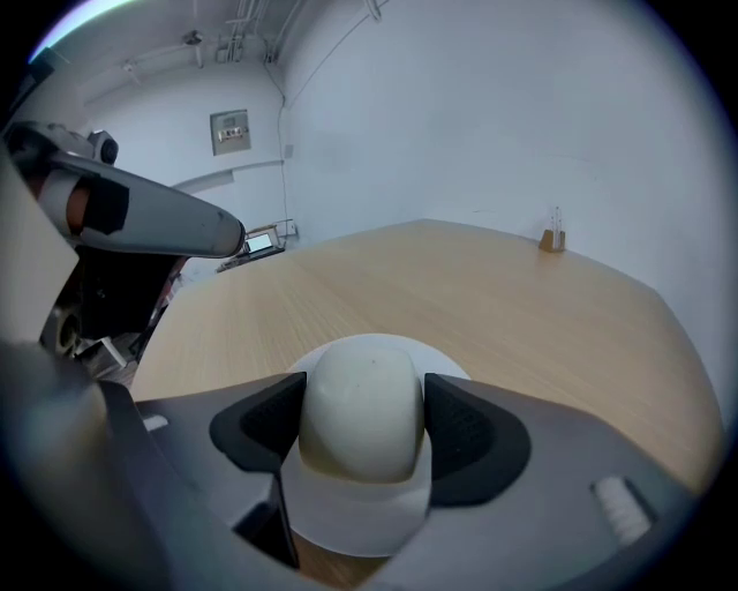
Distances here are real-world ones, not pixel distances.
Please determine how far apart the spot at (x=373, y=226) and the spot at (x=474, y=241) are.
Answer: 74.4 centimetres
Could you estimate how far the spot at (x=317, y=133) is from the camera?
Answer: 108.0 centimetres
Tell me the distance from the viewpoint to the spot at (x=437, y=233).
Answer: 50.9 centimetres
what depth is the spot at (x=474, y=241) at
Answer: 42.5 centimetres
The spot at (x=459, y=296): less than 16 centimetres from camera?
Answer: no
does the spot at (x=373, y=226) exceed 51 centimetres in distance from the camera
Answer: yes
